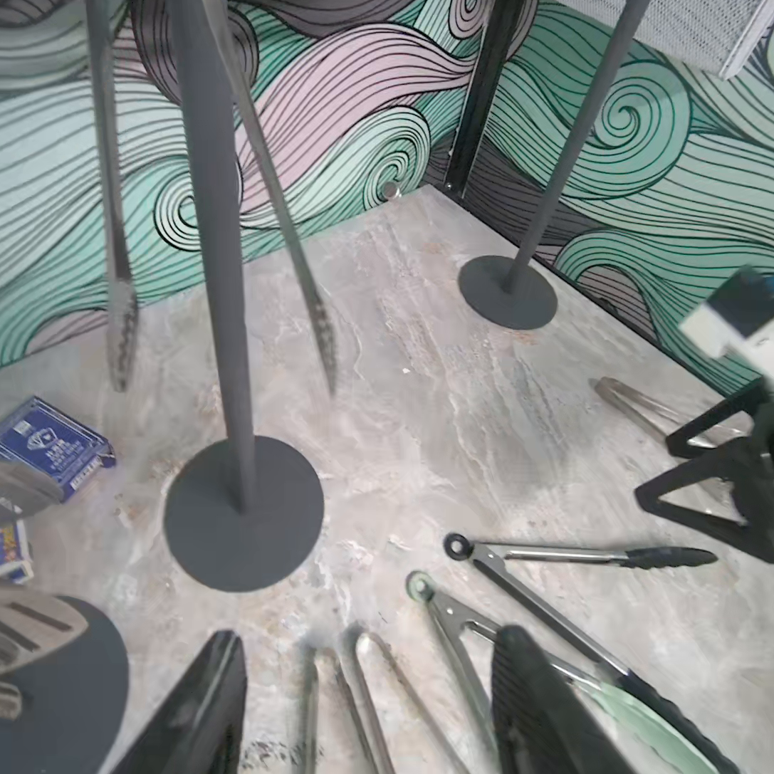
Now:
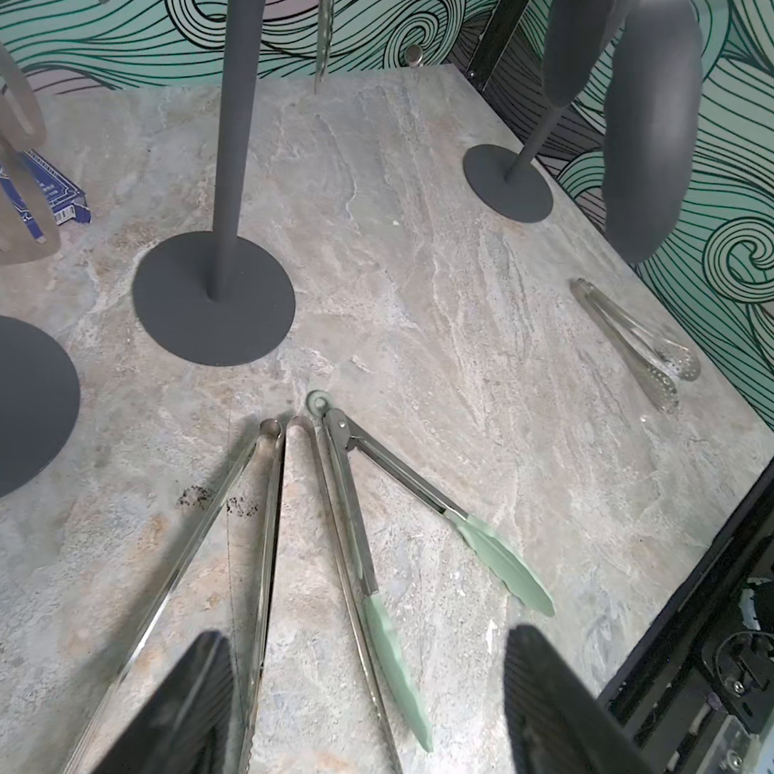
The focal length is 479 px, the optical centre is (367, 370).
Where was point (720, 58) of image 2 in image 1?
[691, 134]
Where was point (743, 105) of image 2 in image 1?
[726, 171]
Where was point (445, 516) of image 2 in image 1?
hidden
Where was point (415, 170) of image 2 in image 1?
[414, 306]
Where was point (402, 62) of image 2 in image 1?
[381, 199]
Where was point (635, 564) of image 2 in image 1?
[745, 708]
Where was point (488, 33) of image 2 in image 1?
[456, 148]
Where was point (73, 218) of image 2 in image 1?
[101, 466]
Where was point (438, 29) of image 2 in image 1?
[409, 161]
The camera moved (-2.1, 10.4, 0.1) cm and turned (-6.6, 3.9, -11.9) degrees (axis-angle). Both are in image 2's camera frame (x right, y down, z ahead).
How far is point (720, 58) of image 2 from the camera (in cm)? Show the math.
In image 1: (691, 134)
Lens distortion: small, but non-square pixels can throw off triangulation
Depth ≈ 59.4 cm
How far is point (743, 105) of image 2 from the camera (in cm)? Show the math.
In image 1: (726, 171)
Lens distortion: small, but non-square pixels can throw off triangulation
Depth ≈ 59.1 cm
